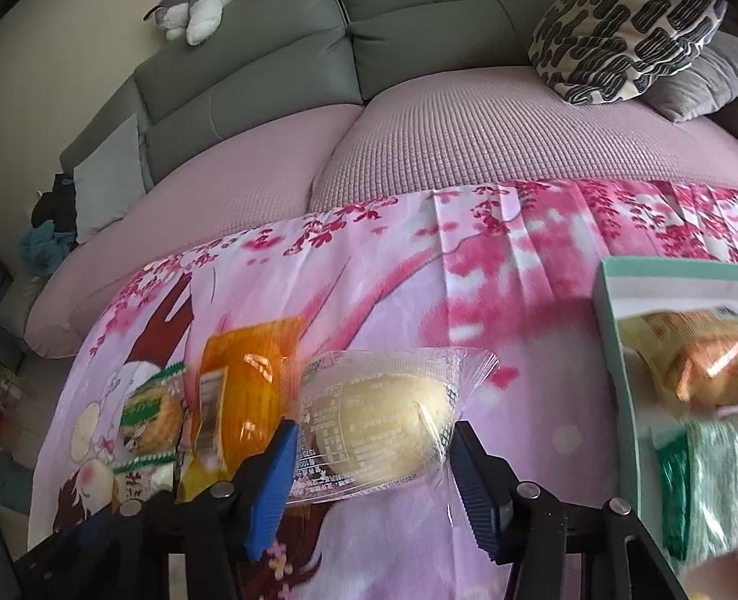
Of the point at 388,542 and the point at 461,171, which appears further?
the point at 461,171

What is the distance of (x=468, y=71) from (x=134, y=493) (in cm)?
85.2

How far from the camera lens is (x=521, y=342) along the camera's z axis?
157 mm

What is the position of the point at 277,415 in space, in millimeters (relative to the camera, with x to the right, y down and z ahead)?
(-46, 57, 151)

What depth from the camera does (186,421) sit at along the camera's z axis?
0.186 meters

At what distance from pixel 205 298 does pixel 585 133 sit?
1.402ft

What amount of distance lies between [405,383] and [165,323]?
250mm

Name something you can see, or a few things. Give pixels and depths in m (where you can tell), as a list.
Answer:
- orange packet (242,391): 0.146 m
- pink-covered grey sofa (418,124): 0.379 m
- black-and-white patterned cushion (626,29)
- clear-wrapped pale bun (386,422)
- teal-rimmed box (615,369): 0.113 m
- pink cartoon cloth (418,296): 0.199 m

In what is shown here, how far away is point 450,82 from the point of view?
520 mm

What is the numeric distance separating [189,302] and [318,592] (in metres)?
0.259

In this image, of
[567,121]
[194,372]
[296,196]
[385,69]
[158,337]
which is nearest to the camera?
[194,372]

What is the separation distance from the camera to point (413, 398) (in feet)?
0.371

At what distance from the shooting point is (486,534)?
6.3 cm

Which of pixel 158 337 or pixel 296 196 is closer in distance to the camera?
pixel 158 337

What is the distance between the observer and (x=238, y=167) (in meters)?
0.544

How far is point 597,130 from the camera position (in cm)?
27.0

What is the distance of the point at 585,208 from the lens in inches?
8.12

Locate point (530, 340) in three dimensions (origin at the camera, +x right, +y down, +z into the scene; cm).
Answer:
(8.5, 1.9, 15.6)
